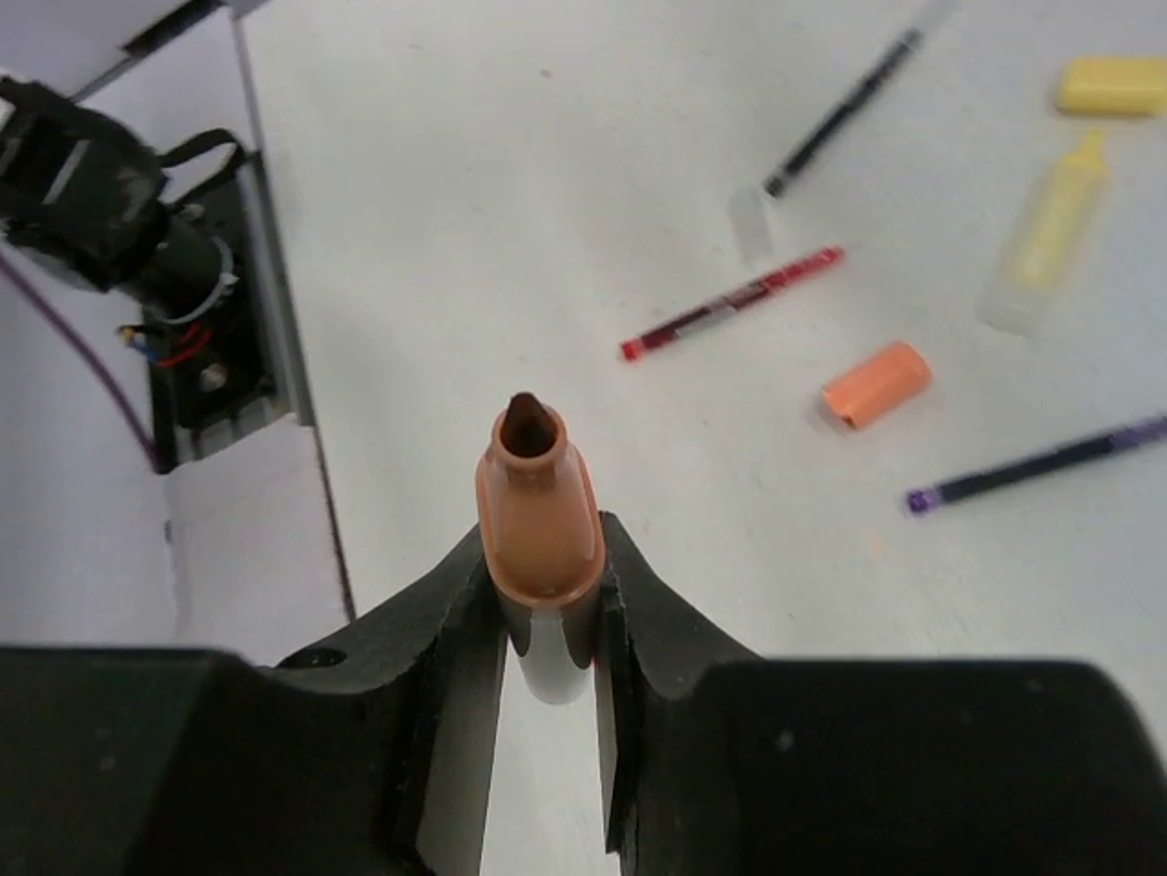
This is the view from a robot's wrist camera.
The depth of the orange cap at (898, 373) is 30.1 cm.
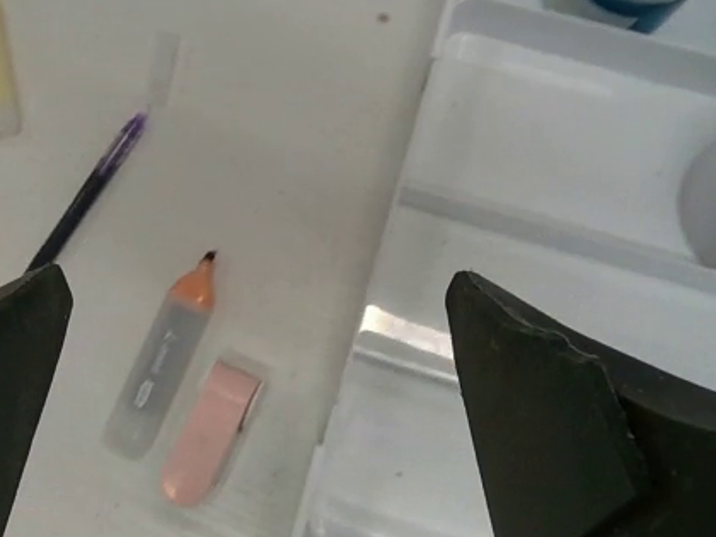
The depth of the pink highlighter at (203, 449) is 29.0 cm.
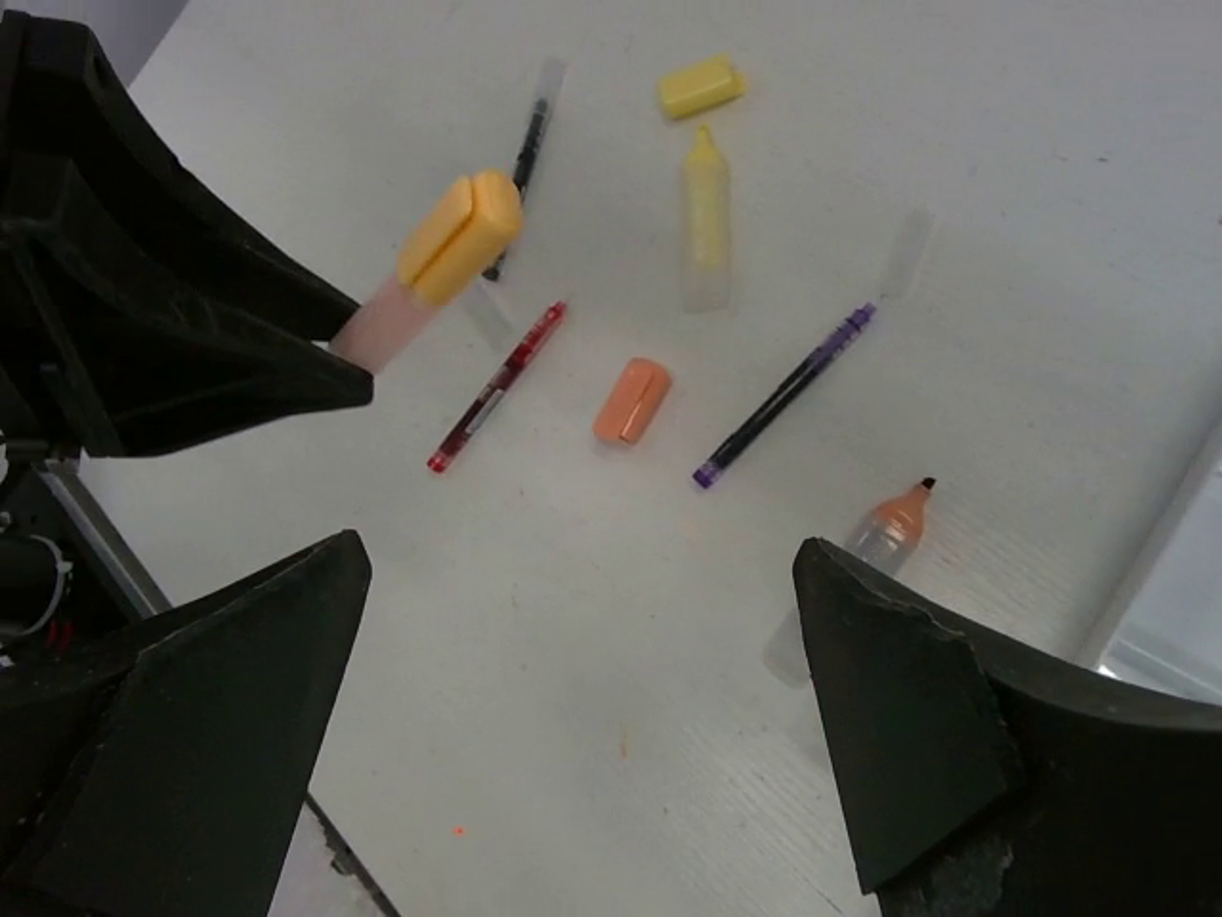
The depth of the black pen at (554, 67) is 44.9 cm.
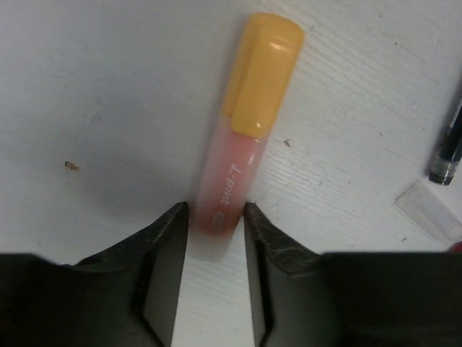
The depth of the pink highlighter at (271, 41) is 10.1 cm.
